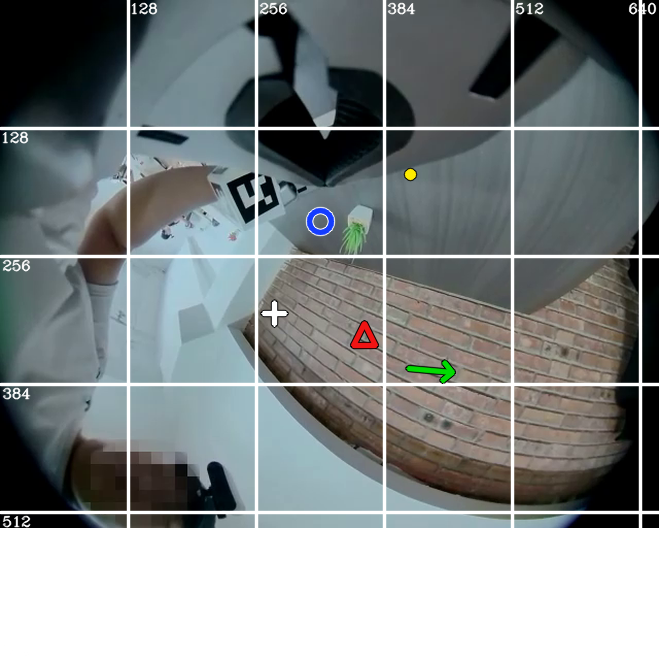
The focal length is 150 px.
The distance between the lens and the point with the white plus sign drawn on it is 902 millimeters.
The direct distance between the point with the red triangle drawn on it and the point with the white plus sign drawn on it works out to 569 millimeters.
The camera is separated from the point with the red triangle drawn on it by 601 millimeters.
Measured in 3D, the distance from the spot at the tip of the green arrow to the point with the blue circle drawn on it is 709 millimeters.
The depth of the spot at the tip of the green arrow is 383 millimeters.
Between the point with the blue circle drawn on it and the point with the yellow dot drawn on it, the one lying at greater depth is the point with the blue circle drawn on it.
